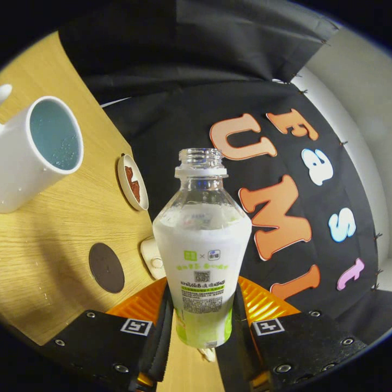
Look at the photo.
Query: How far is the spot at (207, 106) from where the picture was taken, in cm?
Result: Approx. 79.2 centimeters
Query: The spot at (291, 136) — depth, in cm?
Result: Approx. 80.7 centimeters
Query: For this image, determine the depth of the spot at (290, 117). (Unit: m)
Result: Approx. 0.843 meters
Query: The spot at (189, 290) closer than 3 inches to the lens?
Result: Nope
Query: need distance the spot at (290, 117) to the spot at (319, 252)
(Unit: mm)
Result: Approx. 864 millimeters
